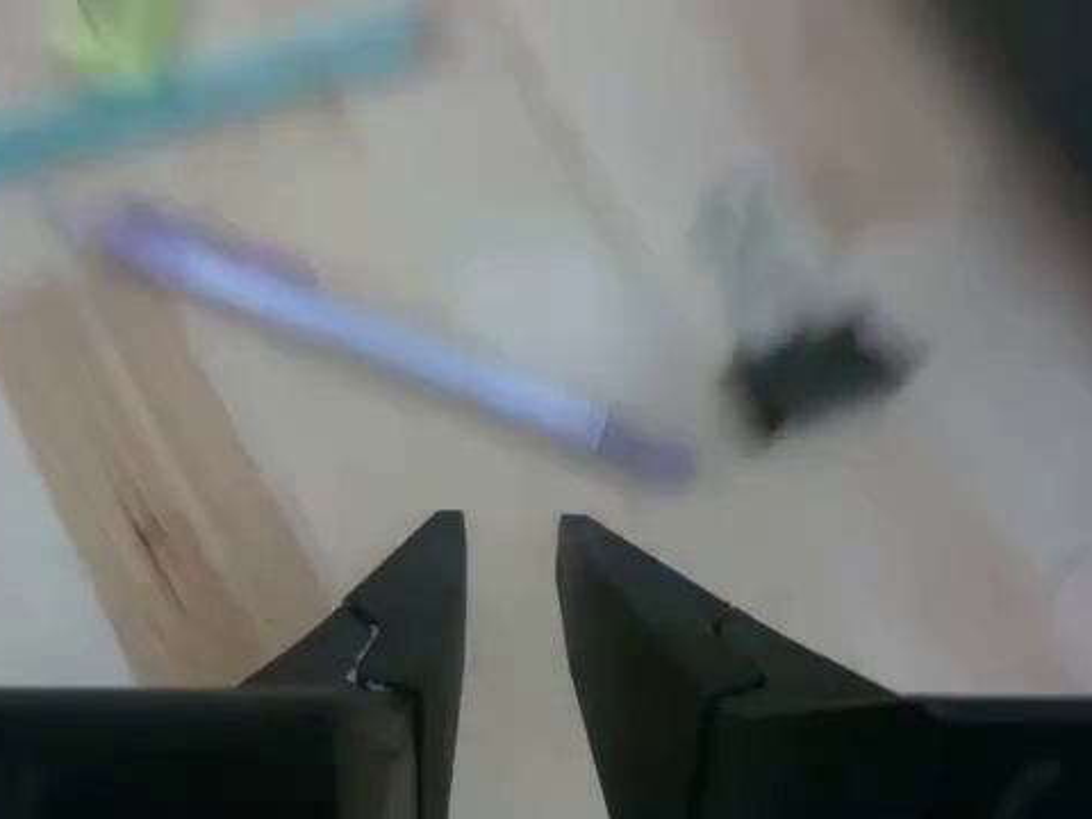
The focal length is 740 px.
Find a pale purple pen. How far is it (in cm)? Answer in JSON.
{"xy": [237, 276], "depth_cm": 15.8}
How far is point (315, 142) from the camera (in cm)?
16.4
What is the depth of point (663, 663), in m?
0.068
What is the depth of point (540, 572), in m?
0.155
